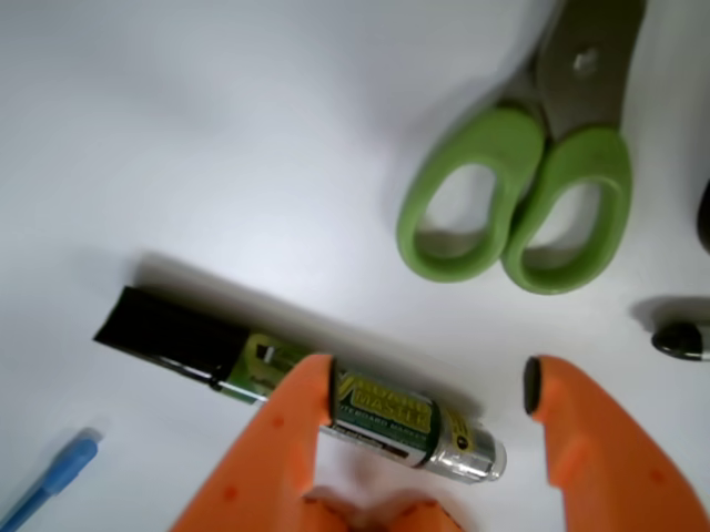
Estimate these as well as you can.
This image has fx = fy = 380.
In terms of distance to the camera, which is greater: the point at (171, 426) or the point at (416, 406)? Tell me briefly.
That would be the point at (171, 426).
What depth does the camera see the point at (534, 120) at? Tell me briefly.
Roughly 7.5 centimeters.
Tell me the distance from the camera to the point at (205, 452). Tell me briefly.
The point at (205, 452) sits about 15.3 centimeters away.
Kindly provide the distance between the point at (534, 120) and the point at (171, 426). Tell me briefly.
Looks like 15.7 centimeters.
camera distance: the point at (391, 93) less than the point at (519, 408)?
Yes.
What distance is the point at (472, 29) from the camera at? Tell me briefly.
Somewhere near 7.2 centimeters.
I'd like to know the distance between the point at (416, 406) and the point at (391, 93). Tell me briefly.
Around 8.9 centimeters, point to point.
